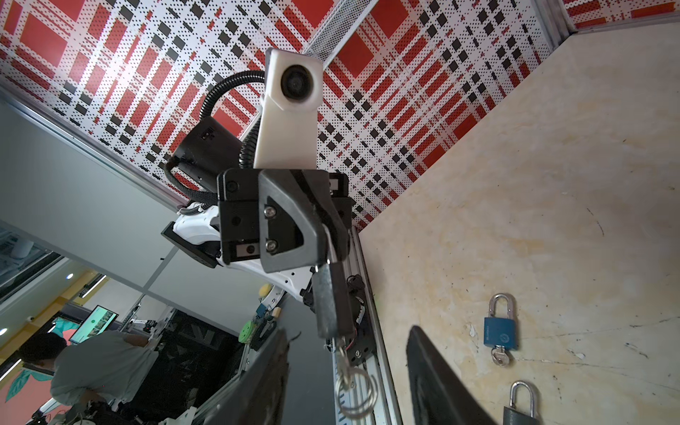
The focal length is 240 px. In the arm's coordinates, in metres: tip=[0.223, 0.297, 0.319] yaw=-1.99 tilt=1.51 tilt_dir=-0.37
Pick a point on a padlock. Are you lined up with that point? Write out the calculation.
Padlock: pixel (332, 305)
Going straight down, the gripper lands at: (341, 343)
Error right in the picture ≈ 0.002 m
Error up in the picture ≈ 0.012 m
Picture right, in the arm's axes = (cos(yaw), sin(yaw)) = (cos(-1.99), sin(-1.99)) = (-0.407, -0.913)
Picture up, in the arm's axes = (-sin(yaw), cos(yaw)) = (0.913, -0.407)
Move = error right × picture right + error up × picture up = 0.002 × (-0.407, -0.913) + 0.012 × (0.913, -0.407) = (0.010, -0.007) m
Target = tip + move = (0.223, 0.297) + (0.010, -0.007) = (0.233, 0.290) m
Length of the move = √(0.010² + (-0.007)²) = 0.012 m
Lined up (within 0.02 m)? 0.012 < 0.02, so yes
